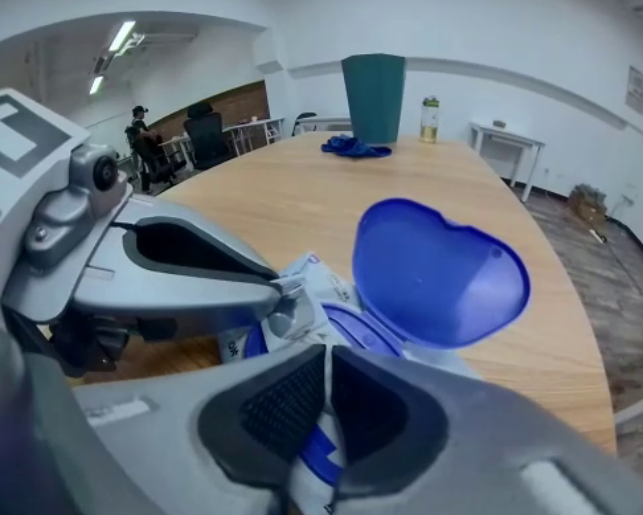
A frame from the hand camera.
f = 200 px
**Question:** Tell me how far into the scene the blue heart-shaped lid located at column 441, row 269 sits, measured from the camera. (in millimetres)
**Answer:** 103mm or so.

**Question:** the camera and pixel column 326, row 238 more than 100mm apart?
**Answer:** Yes

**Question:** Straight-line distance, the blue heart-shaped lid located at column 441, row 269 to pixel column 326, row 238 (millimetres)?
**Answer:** ~139mm

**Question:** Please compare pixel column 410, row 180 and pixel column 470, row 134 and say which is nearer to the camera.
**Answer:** Pixel column 410, row 180 is closer.

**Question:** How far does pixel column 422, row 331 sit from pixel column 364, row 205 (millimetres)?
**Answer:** 209mm or so.

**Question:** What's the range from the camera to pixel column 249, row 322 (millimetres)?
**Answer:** Roughly 111mm from the viewpoint.

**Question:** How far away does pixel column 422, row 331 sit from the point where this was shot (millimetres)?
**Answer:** Somewhere near 101mm.

